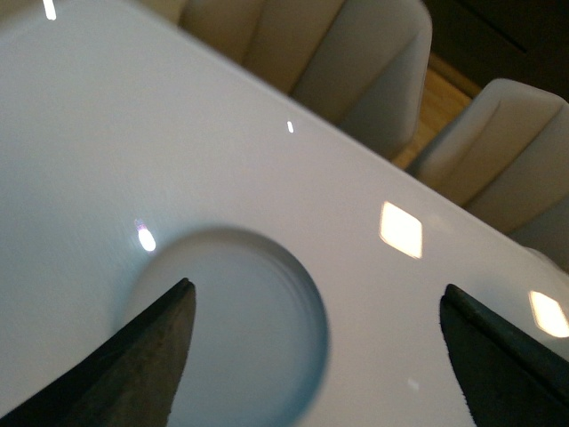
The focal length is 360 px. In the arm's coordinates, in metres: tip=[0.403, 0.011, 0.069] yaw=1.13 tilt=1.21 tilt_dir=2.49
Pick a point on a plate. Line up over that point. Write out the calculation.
Plate: at (240, 330)
Spot straight below the gripper: (133, 405)
Gap right in the picture ≈ 0.080 m
Gap up in the picture ≈ 0.072 m
Picture right, in the arm's axes = (cos(yaw), sin(yaw)) = (cos(1.13), sin(1.13)) = (0.427, 0.904)
Picture up, in the arm's axes = (-sin(yaw), cos(yaw)) = (-0.904, 0.427)
Move = gap right × picture right + gap up × picture up = 0.080 × (0.427, 0.904) + 0.072 × (-0.904, 0.427) = (-0.031, 0.103) m
New position = tip + move = (0.403, 0.011) + (-0.031, 0.103) = (0.372, 0.114) m
Distance to move = √((-0.031)² + 0.103²) = 0.108 m
Lined up before the move (within 0.02 m)? 0.108 ≥ 0.02, so no
